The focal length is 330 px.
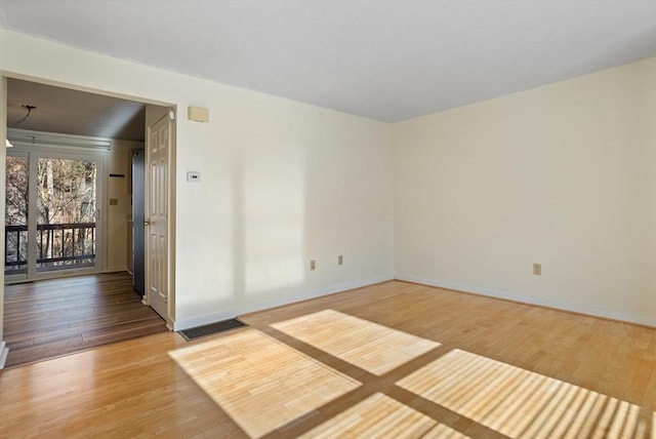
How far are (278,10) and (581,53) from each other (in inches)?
101

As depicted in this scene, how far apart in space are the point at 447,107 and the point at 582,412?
358cm

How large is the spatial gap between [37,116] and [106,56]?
2.83 m

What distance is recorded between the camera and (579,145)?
3.36 m

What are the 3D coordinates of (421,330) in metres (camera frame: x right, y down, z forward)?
(0.85, 1.00, 2.94)

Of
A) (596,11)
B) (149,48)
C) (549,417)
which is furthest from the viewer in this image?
(149,48)

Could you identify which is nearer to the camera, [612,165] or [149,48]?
[149,48]

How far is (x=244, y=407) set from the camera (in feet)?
5.93

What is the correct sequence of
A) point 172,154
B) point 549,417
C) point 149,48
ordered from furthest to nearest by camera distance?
1. point 172,154
2. point 149,48
3. point 549,417

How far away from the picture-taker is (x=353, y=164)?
182 inches

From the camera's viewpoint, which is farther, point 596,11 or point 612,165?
point 612,165

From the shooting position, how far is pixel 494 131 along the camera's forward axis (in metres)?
3.98

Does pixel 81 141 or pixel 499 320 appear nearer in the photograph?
pixel 499 320

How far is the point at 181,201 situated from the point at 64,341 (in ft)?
4.91

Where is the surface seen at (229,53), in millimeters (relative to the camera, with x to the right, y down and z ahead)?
(-810, -1356, 2676)

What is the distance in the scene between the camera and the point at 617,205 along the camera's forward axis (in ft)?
10.3

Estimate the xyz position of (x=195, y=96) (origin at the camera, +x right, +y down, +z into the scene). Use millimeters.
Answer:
(-1272, -1174, 3131)

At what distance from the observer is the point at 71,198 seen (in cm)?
568

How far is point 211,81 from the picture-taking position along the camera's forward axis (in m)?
3.22

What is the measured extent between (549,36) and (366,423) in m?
2.94

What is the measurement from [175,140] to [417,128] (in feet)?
10.8

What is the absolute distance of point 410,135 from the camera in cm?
489

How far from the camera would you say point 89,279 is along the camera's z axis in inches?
208
